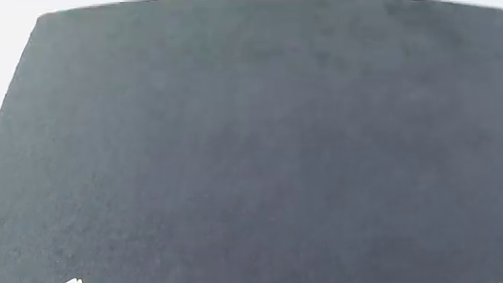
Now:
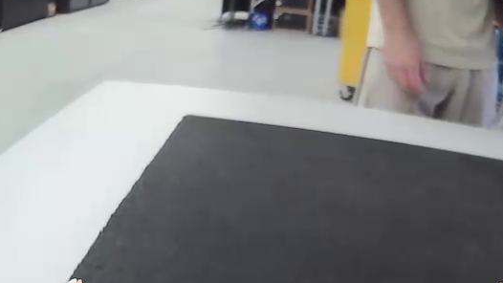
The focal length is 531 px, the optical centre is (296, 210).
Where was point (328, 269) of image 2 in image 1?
out of view
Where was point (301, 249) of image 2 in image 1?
[191, 252]
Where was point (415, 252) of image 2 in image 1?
[346, 219]
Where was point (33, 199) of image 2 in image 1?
out of view
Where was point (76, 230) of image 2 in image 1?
out of view
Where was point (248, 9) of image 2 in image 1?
out of view
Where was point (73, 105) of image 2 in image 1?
out of view
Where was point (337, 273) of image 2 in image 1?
out of view
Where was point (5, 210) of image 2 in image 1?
out of view
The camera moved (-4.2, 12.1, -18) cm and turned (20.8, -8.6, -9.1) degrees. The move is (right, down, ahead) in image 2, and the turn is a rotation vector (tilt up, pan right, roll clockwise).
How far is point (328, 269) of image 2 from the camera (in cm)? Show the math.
Match in image 1: out of view, so can't triangulate
Estimated depth ~ 51.3 cm
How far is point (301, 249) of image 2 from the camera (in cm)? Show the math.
Match in image 1: (191, 252)
Lens distortion: small
Without the rotation = (191, 252) rotated by (-20.8, 8.6, 9.1) degrees = (245, 445)
Disparity in y = 445 - 249 = 196 px
Pixels from centre = 445 - 210 = 235 px
Depth = (focal length * move down - pixels from centre * move ahead) / disparity = (531 * 12.1 - 235 * (-18)) / 196 = (6425.1 - (-4230)) / 196 = 10655.1 / 196 = 54.4 cm
